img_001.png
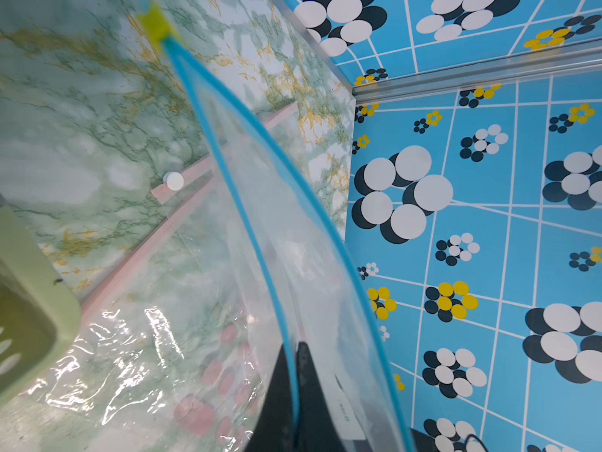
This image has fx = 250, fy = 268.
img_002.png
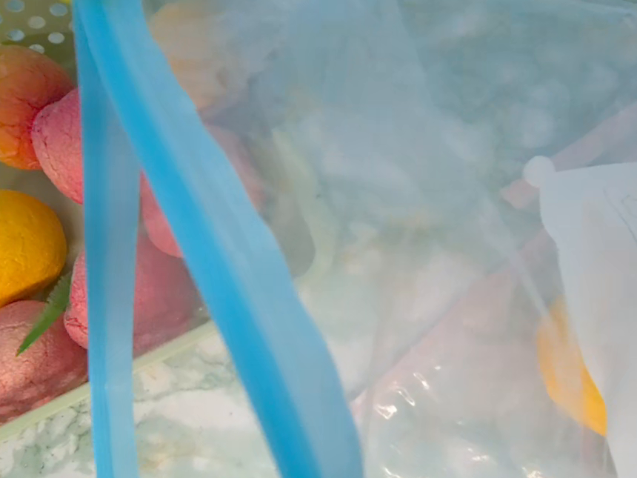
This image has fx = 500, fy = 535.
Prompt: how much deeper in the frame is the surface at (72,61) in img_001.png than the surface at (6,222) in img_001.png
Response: The distance from the camera to the surface at (72,61) in img_001.png exceeds that to the surface at (6,222) in img_001.png by 71mm.

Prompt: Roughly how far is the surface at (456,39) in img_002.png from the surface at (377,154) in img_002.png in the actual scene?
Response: Between the surface at (456,39) in img_002.png and the surface at (377,154) in img_002.png, the distance is 79mm.

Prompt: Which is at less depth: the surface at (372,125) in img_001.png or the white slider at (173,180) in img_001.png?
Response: Between the white slider at (173,180) in img_001.png and the surface at (372,125) in img_001.png, the nearer to the camera turns out to be the white slider at (173,180) in img_001.png.

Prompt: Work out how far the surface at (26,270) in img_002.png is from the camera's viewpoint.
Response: The surface at (26,270) in img_002.png has a depth from the camera of 283mm.

